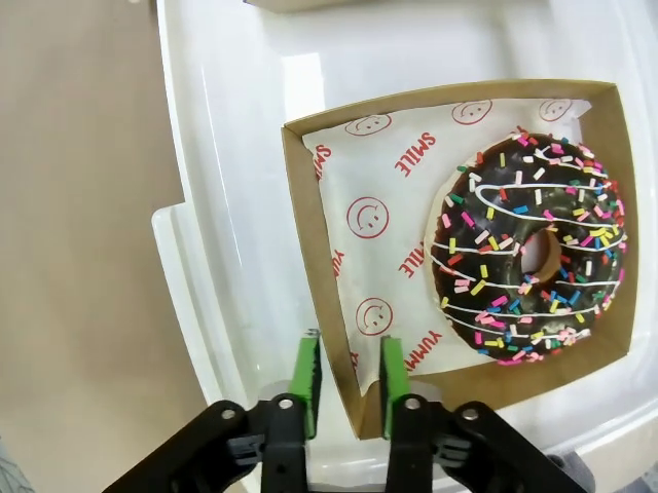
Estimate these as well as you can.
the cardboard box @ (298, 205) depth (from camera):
13.4 cm
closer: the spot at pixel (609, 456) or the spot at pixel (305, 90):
the spot at pixel (305, 90)
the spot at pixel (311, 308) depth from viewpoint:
16.3 cm
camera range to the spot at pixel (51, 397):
19.2 cm
